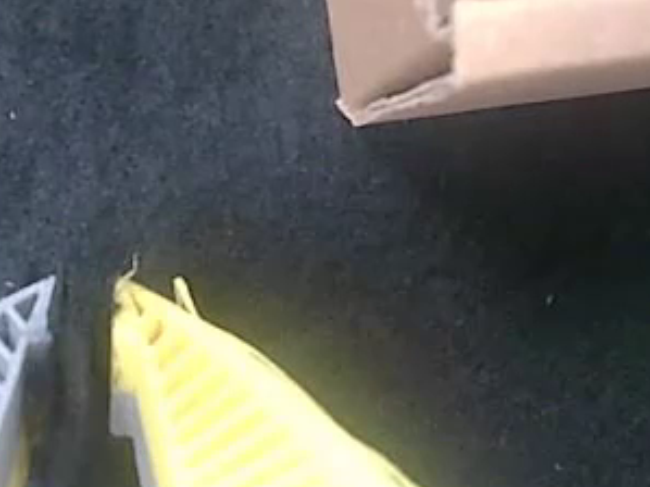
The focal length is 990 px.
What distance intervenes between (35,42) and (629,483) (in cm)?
10.1

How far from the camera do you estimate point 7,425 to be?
0.334 ft

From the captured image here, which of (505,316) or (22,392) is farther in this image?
(505,316)

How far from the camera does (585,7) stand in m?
0.09

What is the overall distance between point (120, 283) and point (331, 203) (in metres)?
0.03

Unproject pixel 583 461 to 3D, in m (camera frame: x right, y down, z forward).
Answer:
(0.034, 0.029, 0.145)

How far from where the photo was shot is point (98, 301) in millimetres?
135

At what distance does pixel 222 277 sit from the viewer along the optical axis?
0.14m

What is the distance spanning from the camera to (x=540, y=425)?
0.14 m

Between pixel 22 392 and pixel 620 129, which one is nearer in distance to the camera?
pixel 22 392

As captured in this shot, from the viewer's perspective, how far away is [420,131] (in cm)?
14.2

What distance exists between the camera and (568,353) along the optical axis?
0.14 meters

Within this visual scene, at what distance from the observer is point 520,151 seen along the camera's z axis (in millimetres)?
145

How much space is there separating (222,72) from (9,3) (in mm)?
32

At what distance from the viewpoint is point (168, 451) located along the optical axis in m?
0.10

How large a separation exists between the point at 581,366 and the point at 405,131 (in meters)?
0.04

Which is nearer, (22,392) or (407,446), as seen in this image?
(22,392)

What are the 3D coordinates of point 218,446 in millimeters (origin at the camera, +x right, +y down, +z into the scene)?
(-11, 20, 100)

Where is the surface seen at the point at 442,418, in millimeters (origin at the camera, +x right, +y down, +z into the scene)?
(16, 24, 142)

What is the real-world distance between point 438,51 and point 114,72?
0.06 meters

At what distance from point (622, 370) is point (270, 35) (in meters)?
0.07
